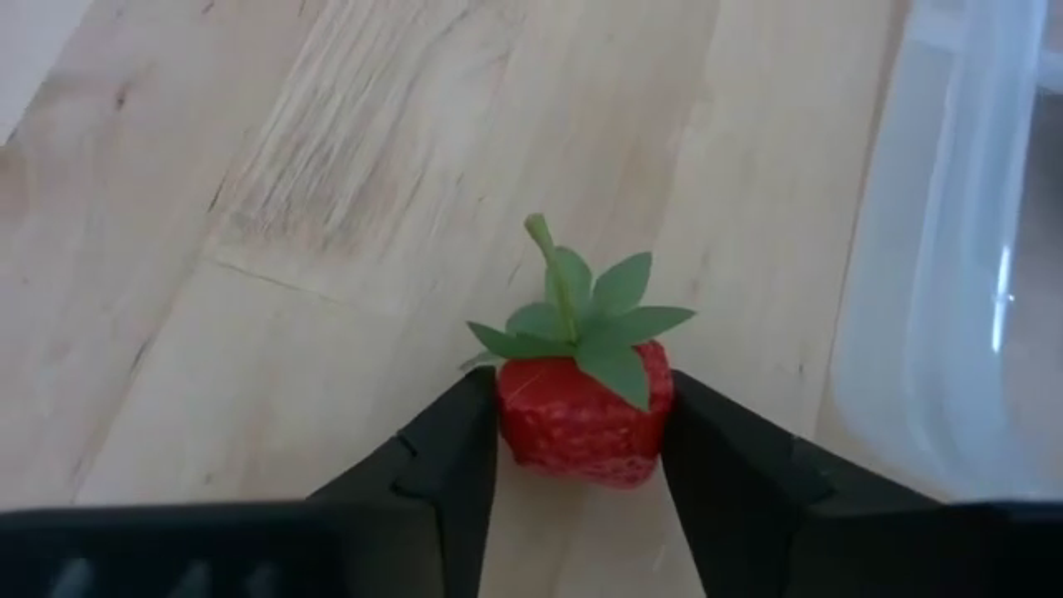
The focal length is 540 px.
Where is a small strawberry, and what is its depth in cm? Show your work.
Location: (585, 374)
Edges: (471, 323), (671, 379)
Size in the image = sqrt((671 - 471)^2 + (379 - 323)^2) = 208 px
True size: about 3.8 cm
Distance from the camera = focal length * true size / size in the image = 540 * 3.8 / 208 = 9.9 cm
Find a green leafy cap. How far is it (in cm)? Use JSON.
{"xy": [588, 323], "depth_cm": 9.9}
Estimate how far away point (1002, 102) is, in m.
0.145
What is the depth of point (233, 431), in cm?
10.8
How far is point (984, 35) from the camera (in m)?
0.149
